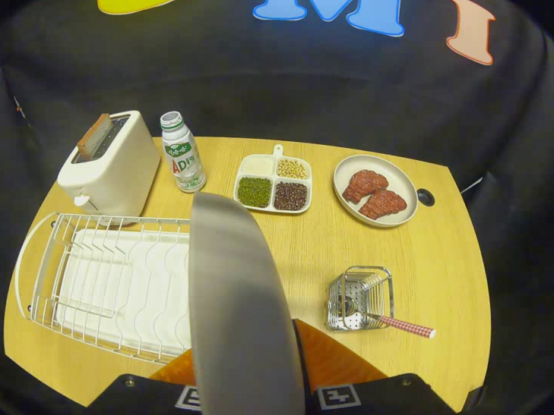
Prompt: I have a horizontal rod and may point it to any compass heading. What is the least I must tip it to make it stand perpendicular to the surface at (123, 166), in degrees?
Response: 2°

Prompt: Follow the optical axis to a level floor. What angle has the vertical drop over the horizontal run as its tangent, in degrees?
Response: 57°

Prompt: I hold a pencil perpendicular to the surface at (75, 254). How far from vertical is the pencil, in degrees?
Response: 5°

